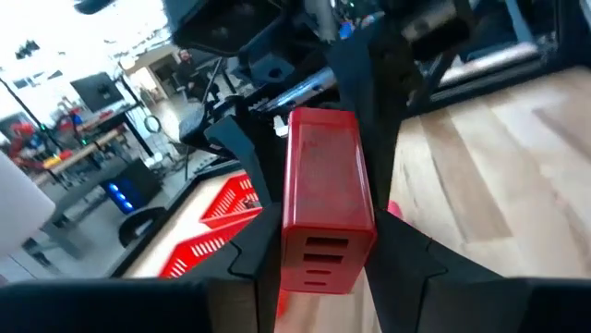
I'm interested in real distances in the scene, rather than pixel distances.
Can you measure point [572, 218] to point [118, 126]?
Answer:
3911 mm
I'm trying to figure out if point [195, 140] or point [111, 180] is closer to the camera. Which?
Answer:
point [195, 140]
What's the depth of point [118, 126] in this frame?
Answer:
3390 mm
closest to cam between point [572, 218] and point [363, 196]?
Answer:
point [363, 196]
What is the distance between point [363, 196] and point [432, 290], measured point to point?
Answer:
39 mm
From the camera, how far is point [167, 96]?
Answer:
3697 mm
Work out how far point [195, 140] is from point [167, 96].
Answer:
3926 mm
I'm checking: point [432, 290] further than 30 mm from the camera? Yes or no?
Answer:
yes
